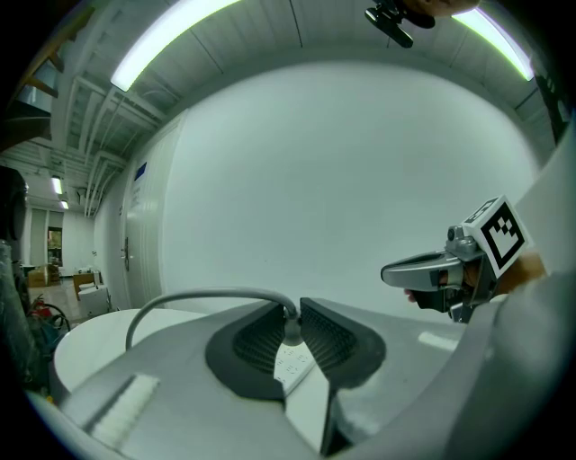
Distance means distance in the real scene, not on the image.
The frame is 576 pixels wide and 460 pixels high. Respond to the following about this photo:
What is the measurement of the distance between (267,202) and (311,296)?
352mm

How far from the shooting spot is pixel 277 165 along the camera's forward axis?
47.0cm

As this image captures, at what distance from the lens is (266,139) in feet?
1.605

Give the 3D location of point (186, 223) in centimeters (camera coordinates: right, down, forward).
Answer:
(-50.0, -3.2, 56.7)

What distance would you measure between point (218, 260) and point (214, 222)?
157 mm

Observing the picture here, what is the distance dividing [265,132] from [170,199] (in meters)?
0.633

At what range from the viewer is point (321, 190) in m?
0.428

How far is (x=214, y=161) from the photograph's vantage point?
1.801ft

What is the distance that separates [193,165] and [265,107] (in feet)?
1.515

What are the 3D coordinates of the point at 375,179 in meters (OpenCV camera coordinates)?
(0.282, -0.167, 0.388)

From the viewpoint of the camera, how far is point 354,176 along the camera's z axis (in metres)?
0.405

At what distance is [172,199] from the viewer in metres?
0.612

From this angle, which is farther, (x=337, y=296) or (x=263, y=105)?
(x=263, y=105)

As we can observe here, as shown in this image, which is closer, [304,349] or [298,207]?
[304,349]

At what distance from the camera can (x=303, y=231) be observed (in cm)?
43.5

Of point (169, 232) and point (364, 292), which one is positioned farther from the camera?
point (169, 232)

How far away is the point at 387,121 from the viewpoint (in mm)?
379
